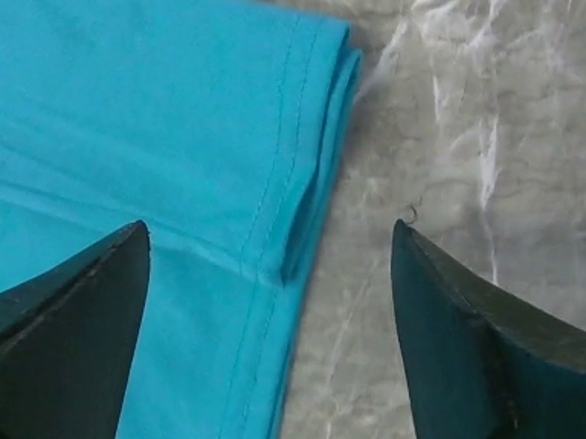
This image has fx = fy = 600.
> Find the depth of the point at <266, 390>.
9.1 inches
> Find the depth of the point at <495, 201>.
8.4 inches
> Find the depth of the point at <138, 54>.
8.4 inches
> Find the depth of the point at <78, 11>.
8.5 inches
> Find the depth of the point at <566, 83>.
8.0 inches
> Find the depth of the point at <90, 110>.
8.6 inches
